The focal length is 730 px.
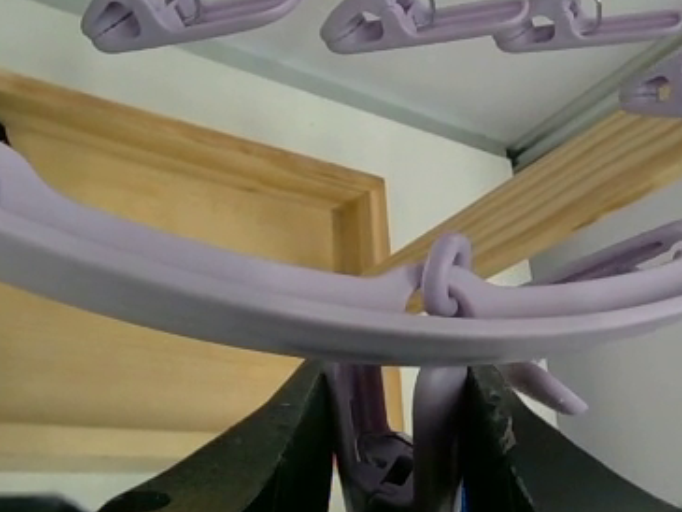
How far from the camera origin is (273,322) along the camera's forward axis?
9.5cm

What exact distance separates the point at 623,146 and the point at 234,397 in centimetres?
31.2

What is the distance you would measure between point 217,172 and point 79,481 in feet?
0.785

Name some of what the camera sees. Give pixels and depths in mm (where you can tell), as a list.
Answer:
- ring [193, 271]
- lavender clip peg [441, 496]: 124 mm

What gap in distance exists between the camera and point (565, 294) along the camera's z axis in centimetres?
11.4

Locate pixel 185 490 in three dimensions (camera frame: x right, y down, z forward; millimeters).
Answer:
(-16, 25, 79)

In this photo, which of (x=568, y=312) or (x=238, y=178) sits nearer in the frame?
(x=568, y=312)

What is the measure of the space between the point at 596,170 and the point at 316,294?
0.316 meters

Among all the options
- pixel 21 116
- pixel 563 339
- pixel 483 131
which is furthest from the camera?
pixel 483 131

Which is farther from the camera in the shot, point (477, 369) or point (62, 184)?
point (62, 184)

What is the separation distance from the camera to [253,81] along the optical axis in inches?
26.02

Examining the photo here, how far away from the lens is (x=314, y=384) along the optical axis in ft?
0.388

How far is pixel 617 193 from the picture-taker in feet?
1.200

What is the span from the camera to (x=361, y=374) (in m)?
0.125

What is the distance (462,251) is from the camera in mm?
113

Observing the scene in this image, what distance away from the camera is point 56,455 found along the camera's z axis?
0.410 metres

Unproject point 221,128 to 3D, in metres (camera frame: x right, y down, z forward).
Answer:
(-0.098, -0.106, 0.621)

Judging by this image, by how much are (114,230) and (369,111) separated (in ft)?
2.146
